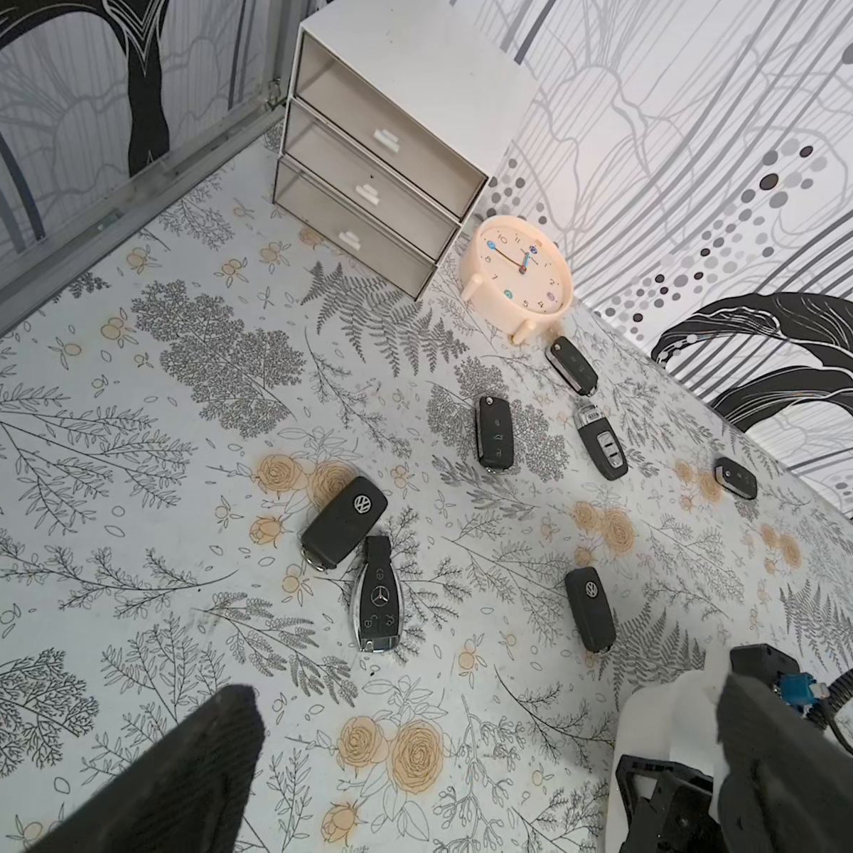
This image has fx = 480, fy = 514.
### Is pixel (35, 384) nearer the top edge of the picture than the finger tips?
Yes.

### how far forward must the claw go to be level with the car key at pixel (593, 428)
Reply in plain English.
Along the tool axis, the car key at pixel (593, 428) sits beyond the tool tip by 38.7cm.

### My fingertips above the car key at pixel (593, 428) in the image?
No.

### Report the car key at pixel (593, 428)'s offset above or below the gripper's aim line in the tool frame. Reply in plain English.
The TCP, moving up or down in the gripper's own frame to center on the car key at pixel (593, 428), needs to go 13.8cm down.

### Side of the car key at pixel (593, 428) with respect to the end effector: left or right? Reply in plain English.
In the photo, the car key at pixel (593, 428) is found to the right of the gripper.

